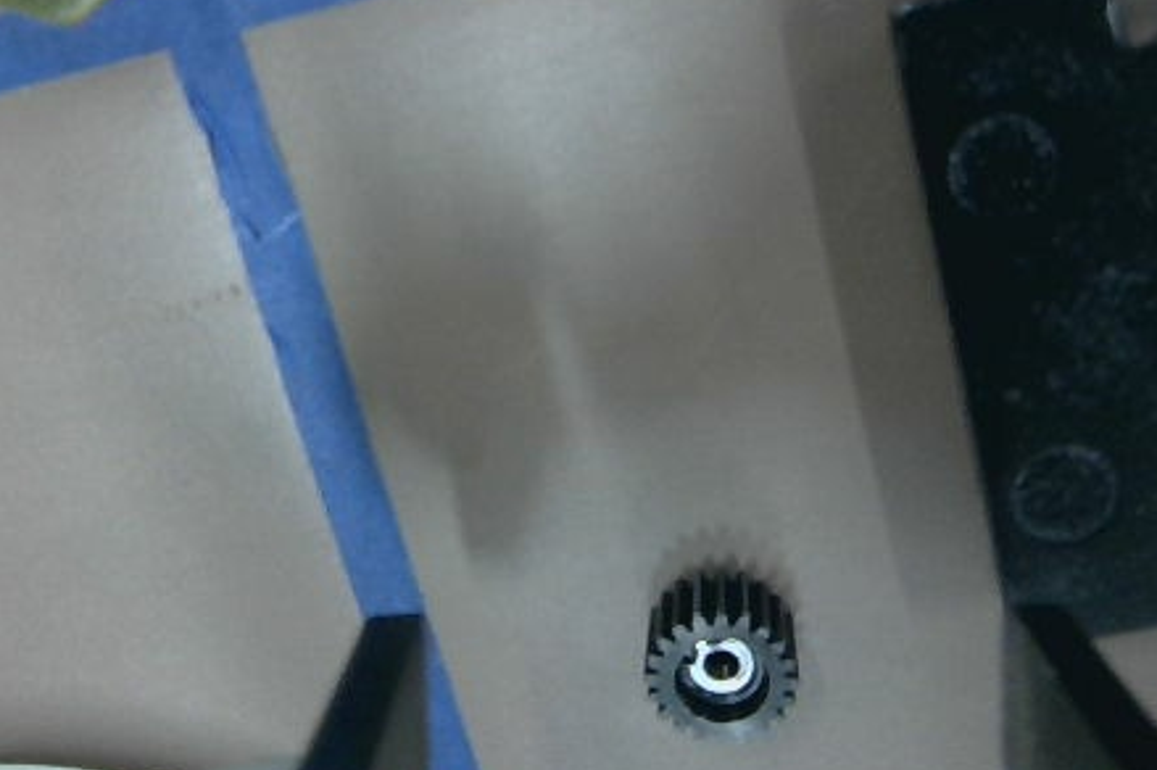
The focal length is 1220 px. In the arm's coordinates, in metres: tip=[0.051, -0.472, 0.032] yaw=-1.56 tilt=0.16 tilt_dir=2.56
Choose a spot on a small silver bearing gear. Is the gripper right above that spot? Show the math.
Small silver bearing gear: pixel (723, 636)
Where the gripper would land: (713, 532)
Error right in the picture ≈ 0.002 m
Error up in the picture ≈ -0.012 m
Picture right, in the arm's axes = (cos(yaw), sin(yaw)) = (cos(-1.56), sin(-1.56)) = (0.011, -1.000)
Picture up, in the arm's axes = (-sin(yaw), cos(yaw)) = (1.000, 0.011)
Move = error right * picture right + error up * picture up = 0.002 * (0.011, -1.000) + (-0.012) * (1.000, 0.011) = (-0.012, -0.002) m
Target = tip + move = (0.051, -0.472) + (-0.012, -0.002) = (0.039, -0.474) m
Length of the move = sqrt((-0.012)^2 + (-0.002)^2) = 0.012 m
Lined up (within 0.02 m)? 0.012 < 0.02, so yes
